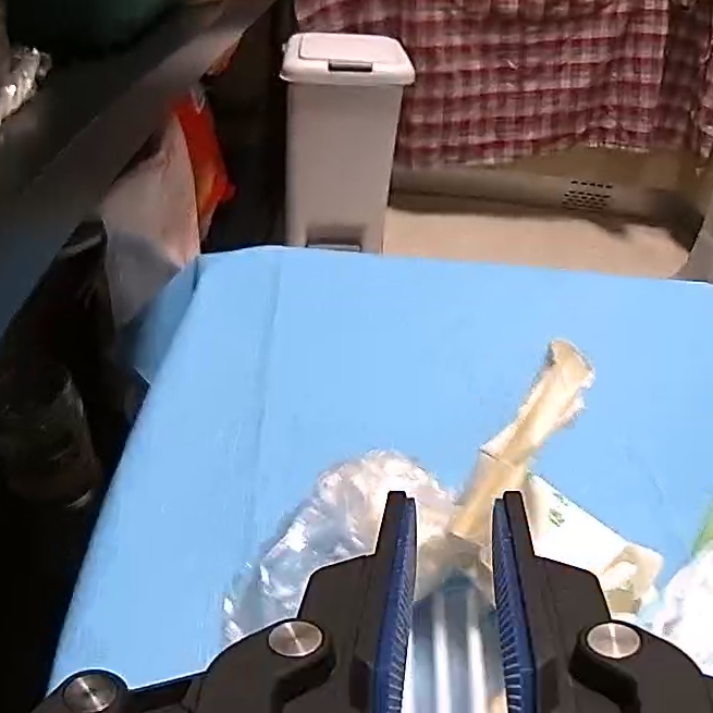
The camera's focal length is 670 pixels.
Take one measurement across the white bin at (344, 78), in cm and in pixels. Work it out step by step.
True span ≈ 16.2 cm
Edges: (287, 136), (394, 145)
Apparent span = √((394 - 287)² + (145 - 136)²) = 107 px
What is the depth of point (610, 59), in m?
1.122
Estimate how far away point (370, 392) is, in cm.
38.8
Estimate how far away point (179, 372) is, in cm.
37.3
